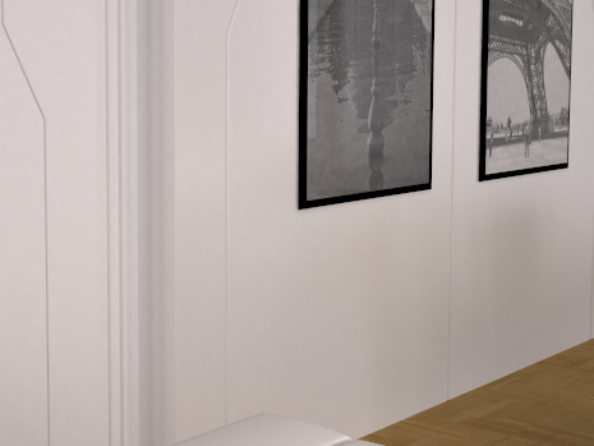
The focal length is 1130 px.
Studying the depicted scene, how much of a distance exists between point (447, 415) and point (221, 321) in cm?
127

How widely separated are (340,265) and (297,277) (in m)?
0.23

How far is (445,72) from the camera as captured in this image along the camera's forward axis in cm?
437

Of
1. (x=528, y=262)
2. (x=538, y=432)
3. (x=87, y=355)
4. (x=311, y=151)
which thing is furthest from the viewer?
(x=528, y=262)

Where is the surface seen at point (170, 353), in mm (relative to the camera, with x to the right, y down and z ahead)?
(-375, 387, 3433)

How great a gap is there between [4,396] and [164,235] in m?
0.63

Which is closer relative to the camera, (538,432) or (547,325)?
(538,432)

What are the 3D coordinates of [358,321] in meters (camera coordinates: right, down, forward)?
(0.22, 0.35, 4.10)

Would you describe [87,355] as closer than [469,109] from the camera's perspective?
Yes

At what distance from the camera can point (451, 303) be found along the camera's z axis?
4567 millimetres

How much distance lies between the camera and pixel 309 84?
12.2ft

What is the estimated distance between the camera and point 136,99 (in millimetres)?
3409

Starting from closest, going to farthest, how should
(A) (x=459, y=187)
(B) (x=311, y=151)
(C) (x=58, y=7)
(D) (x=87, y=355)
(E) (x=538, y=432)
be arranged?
1. (C) (x=58, y=7)
2. (D) (x=87, y=355)
3. (B) (x=311, y=151)
4. (E) (x=538, y=432)
5. (A) (x=459, y=187)

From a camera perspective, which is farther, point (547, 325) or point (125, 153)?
point (547, 325)

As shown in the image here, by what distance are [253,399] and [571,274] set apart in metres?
2.22

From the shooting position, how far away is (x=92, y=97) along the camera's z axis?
10.8 ft

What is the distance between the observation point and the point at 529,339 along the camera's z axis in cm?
510

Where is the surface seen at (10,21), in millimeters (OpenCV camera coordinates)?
(-764, -541, 3049)

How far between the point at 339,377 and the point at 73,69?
1498mm

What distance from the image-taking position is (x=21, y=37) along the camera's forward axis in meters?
3.08

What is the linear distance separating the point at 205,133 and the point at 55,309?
670mm

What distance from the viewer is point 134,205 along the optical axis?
11.3 ft

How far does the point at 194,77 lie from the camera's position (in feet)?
11.0
